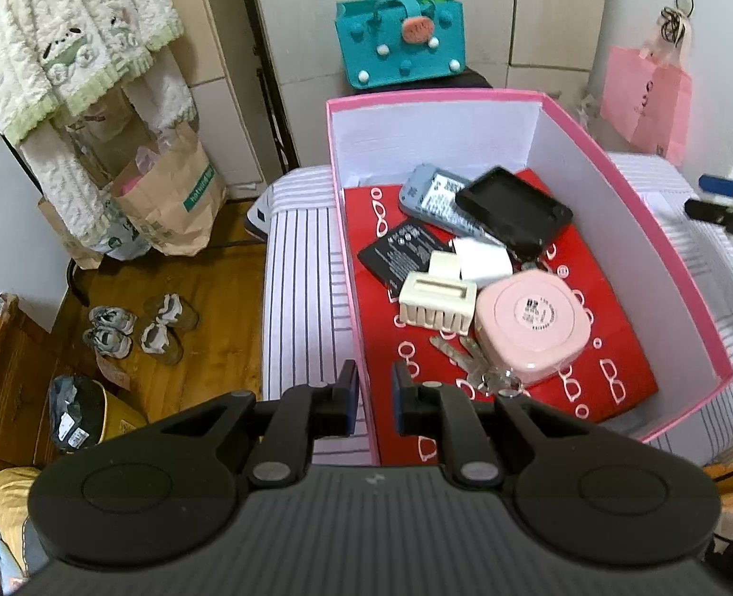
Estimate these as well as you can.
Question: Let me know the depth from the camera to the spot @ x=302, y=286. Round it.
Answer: around 29 centimetres

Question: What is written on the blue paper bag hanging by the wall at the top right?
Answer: The bag hanging by the wall at the top right is pink, not blue, and its writing is too small to read clearly.

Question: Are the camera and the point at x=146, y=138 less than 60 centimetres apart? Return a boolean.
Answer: false

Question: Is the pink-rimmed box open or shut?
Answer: Open

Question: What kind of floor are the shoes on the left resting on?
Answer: They are on a shiny brown wooden floor.

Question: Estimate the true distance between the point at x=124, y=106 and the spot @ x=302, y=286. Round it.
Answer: around 109 centimetres

